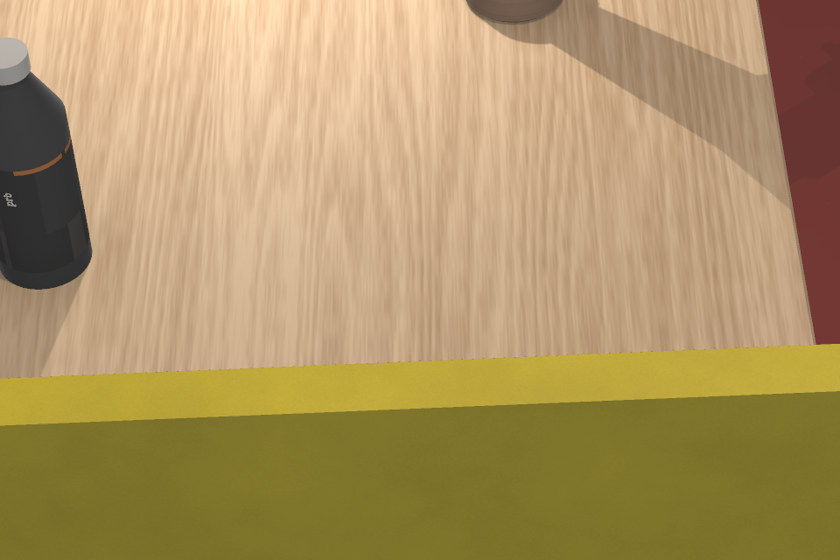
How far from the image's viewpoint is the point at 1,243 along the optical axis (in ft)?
5.45

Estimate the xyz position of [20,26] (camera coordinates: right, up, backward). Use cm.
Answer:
(-28.9, 18.3, -187.4)

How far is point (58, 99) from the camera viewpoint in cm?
161.8

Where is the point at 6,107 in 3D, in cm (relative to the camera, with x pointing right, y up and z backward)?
(-25.3, 10.6, -158.6)

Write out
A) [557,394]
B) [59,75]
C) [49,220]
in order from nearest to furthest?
[557,394] < [49,220] < [59,75]

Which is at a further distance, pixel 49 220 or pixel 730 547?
pixel 49 220

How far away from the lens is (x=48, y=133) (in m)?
1.60

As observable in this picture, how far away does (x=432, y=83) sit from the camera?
5.927 feet

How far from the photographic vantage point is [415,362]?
2.644 ft

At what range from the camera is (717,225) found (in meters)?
1.69

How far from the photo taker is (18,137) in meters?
1.59

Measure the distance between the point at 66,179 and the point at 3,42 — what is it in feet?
0.33

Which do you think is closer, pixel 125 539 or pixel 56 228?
pixel 125 539

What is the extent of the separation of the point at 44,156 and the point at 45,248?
0.07 m

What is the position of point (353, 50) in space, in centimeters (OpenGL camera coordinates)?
(-4.7, 16.3, -183.7)

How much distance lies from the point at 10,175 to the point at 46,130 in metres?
0.04

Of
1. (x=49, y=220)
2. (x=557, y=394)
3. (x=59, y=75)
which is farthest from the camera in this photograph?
(x=59, y=75)

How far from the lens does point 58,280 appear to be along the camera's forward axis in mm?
1676

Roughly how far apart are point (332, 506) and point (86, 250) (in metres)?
0.89

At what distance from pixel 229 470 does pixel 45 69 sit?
1068 millimetres

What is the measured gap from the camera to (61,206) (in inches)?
64.54

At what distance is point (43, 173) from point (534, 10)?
409 millimetres

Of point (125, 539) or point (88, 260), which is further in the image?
point (88, 260)
